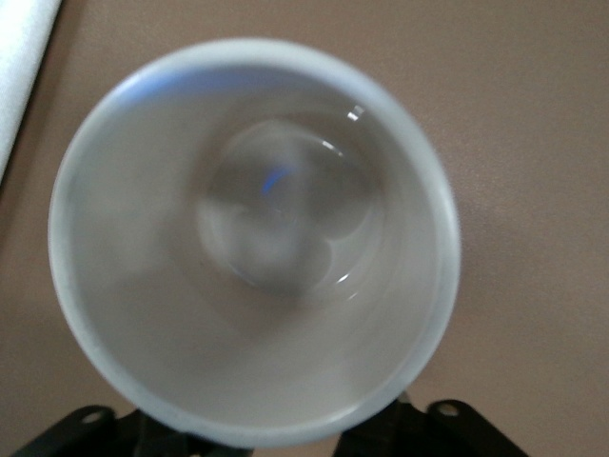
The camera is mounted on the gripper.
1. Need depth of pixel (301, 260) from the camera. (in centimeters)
16.3 centimeters
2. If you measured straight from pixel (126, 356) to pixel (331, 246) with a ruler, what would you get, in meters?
0.090 meters
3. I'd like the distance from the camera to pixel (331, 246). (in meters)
0.161 meters
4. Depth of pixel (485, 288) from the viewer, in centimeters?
16.4 centimeters
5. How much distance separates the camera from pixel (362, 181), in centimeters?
15.3 centimeters
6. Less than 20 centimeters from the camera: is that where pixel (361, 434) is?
Yes
